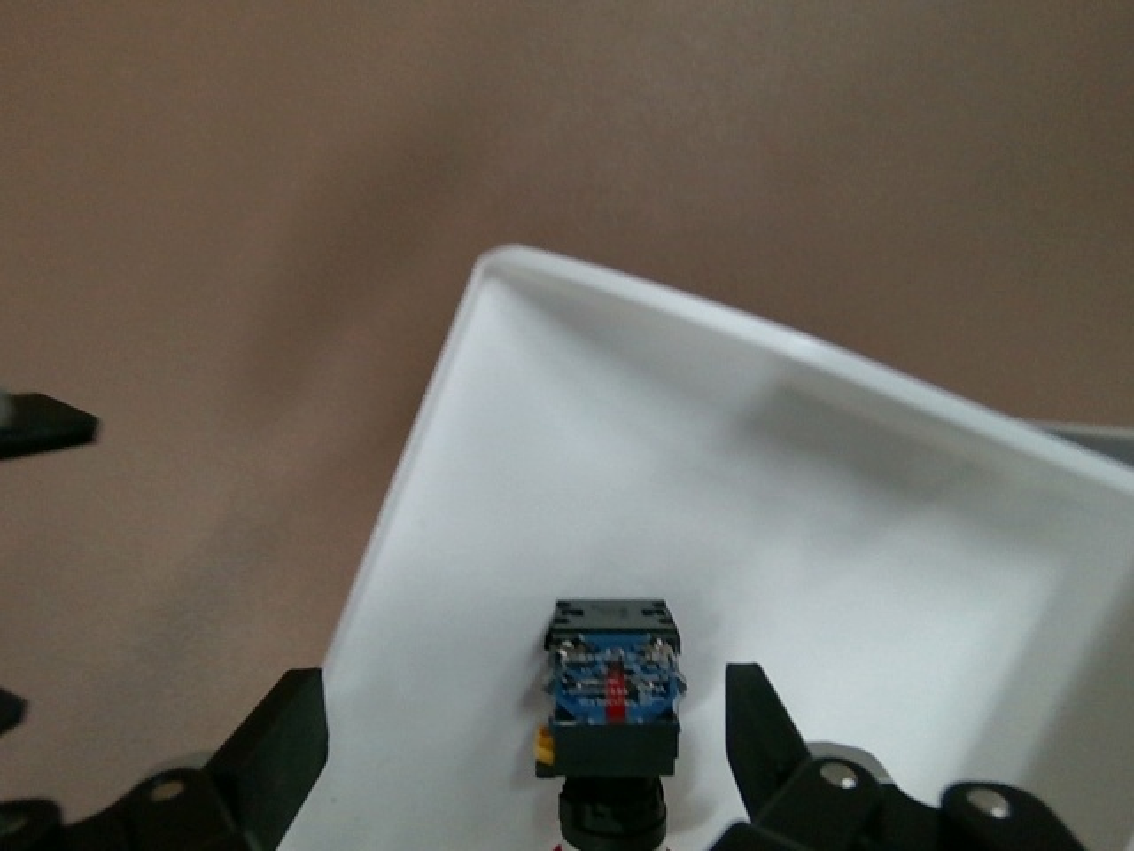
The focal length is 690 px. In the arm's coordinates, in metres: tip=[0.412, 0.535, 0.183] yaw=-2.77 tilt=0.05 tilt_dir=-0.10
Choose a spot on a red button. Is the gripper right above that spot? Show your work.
Red button: pixel (612, 699)
Going straight down, the gripper lands at: (540, 613)
Gap right in the picture ≈ 0.021 m
Gap up in the picture ≈ -0.014 m
Picture right, in the arm's axes = (cos(yaw), sin(yaw)) = (cos(-2.77), sin(-2.77)) = (-0.932, -0.363)
Picture up, in the arm's axes = (-sin(yaw), cos(yaw)) = (0.363, -0.932)
Move = gap right × picture right + gap up × picture up = 0.021 × (-0.932, -0.363) + (-0.014) × (0.363, -0.932) = (-0.025, 0.005) m
Target = tip + move = (0.412, 0.535) + (-0.025, 0.005) = (0.387, 0.540) m
Length of the move = √((-0.025)² + 0.005²) = 0.025 m
Lined up (within 0.02 m)? 0.025 ≥ 0.02, so no
